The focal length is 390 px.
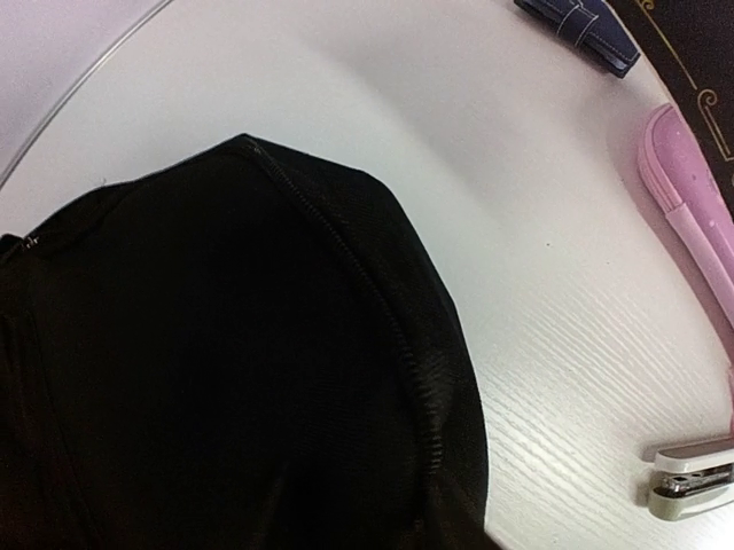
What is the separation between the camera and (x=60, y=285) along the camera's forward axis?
0.569 feet

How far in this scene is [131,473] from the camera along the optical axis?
13.9 centimetres

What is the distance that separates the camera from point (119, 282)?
170 millimetres

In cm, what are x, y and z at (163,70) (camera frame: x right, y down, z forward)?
(-15.9, -16.2, 26.6)

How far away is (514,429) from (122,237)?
0.759ft

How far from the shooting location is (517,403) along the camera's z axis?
190mm

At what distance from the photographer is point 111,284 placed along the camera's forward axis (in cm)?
17.0

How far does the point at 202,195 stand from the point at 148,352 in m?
0.076

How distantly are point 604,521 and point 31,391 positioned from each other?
0.335 meters

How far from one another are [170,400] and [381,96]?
214 mm

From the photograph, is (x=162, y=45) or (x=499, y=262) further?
(x=162, y=45)

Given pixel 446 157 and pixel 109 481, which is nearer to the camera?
pixel 109 481

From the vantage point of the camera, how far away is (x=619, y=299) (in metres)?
0.196

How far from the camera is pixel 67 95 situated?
11.43 inches

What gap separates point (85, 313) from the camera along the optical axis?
0.548ft

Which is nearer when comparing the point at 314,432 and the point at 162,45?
the point at 314,432

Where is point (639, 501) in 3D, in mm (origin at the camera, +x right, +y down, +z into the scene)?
(173, 143, 166)
